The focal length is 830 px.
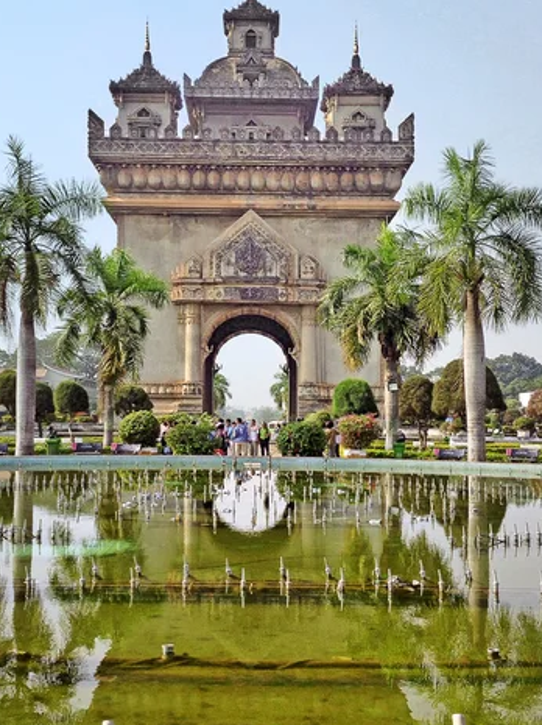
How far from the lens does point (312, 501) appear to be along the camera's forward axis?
16433mm

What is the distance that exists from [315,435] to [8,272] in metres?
10.7

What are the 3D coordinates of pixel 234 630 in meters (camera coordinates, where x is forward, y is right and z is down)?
(6.89, -0.31, 2.24)

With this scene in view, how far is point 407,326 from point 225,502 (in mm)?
12759

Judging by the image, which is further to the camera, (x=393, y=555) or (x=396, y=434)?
(x=396, y=434)

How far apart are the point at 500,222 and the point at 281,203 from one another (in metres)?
20.2

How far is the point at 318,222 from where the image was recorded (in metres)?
39.0

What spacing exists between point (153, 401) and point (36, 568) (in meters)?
28.4

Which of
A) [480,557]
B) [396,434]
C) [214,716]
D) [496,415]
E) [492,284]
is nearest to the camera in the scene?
[214,716]

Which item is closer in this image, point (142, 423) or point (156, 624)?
point (156, 624)

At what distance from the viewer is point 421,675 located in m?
5.80

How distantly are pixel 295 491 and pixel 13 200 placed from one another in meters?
10.6

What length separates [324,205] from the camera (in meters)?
38.6

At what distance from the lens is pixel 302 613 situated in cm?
750

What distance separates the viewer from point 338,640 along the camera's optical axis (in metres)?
6.62

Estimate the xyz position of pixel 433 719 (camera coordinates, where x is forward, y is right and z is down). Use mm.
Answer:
(5022, 989, 2167)

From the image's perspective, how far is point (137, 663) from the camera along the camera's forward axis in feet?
19.6

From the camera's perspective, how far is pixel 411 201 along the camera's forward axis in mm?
19886

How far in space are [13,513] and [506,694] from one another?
10400 mm

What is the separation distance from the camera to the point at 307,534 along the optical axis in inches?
478

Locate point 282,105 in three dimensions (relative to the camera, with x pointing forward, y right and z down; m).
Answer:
(45.34, 0.62, -13.77)

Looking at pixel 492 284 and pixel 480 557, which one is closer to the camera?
pixel 480 557

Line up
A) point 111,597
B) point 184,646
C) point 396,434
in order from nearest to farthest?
point 184,646 → point 111,597 → point 396,434
